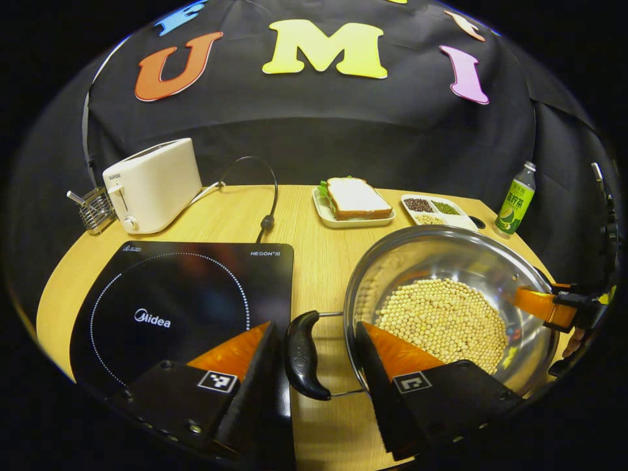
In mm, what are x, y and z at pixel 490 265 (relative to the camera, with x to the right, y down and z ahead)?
(228, 44, 196)

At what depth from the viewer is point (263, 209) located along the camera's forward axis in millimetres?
396

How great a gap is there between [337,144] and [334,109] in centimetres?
11.5

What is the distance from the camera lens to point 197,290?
0.174 m

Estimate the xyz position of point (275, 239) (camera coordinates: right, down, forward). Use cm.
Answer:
(-5.9, 0.7, 31.3)

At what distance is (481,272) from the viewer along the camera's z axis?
0.669ft

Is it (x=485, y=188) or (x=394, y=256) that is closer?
(x=394, y=256)

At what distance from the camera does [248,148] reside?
1.697 feet

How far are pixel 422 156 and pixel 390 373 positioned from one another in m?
0.605

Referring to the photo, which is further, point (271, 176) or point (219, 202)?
point (271, 176)

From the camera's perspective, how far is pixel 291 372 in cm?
9.3

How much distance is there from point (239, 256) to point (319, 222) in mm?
175

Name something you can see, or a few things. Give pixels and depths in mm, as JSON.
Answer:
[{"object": "induction cooktop", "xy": [180, 307], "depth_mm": 153}, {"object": "table", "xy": [311, 249], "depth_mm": 295}]

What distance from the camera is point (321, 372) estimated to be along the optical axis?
0.146 metres

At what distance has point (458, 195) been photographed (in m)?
0.530

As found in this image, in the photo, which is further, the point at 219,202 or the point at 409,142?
the point at 409,142

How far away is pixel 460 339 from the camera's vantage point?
149mm

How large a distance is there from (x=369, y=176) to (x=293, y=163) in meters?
0.222
